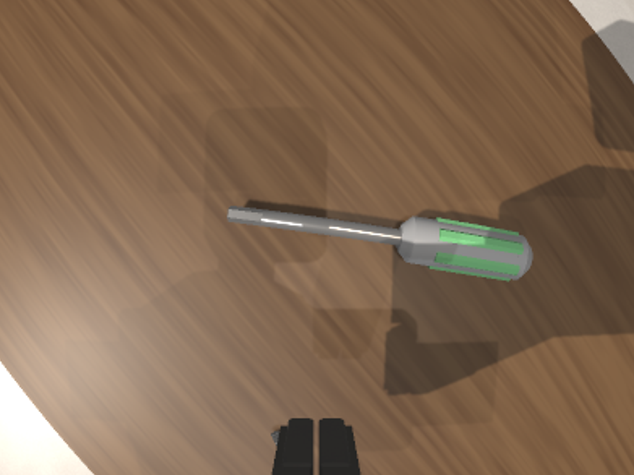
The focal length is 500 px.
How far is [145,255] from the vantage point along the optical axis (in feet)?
0.488

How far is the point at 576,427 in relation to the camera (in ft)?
0.492

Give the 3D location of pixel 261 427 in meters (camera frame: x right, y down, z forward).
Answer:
(-0.018, 0.060, 0.149)

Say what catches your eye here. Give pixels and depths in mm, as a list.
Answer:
- screwdriver (417,240): 136 mm

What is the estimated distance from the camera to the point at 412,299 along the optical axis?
15.0 cm

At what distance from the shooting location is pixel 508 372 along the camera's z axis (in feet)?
0.491

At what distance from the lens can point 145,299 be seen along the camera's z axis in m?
0.148

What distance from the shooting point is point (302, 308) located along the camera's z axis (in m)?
0.149

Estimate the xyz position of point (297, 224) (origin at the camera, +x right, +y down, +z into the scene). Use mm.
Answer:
(-5, -4, 140)

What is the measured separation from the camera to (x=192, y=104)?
0.149m

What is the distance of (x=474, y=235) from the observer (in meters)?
0.136
